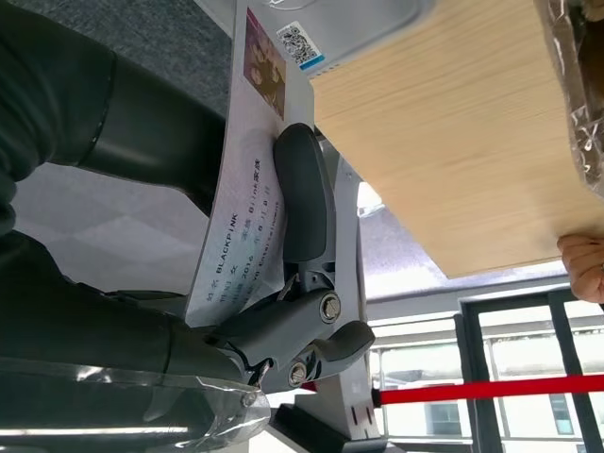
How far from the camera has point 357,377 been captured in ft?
4.388

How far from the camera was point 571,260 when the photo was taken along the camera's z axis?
44.6 centimetres

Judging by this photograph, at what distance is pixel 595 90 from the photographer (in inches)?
3.77

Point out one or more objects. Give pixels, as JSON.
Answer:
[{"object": "ID card", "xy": [242, 189]}]

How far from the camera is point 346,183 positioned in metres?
1.571
